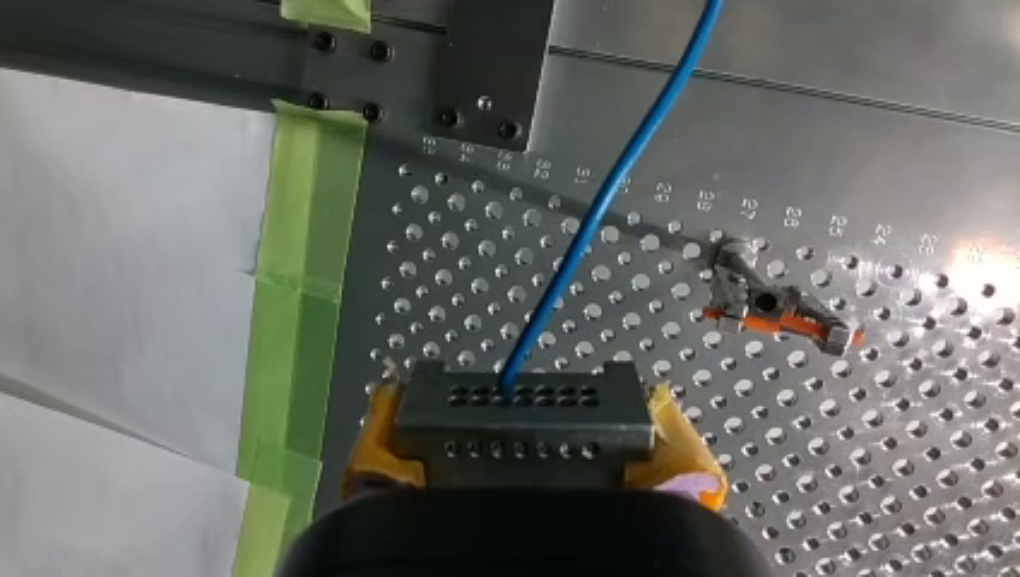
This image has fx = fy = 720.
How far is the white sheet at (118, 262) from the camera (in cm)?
43.0
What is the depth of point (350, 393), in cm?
40.2
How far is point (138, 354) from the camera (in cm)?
42.8
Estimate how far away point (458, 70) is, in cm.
35.5
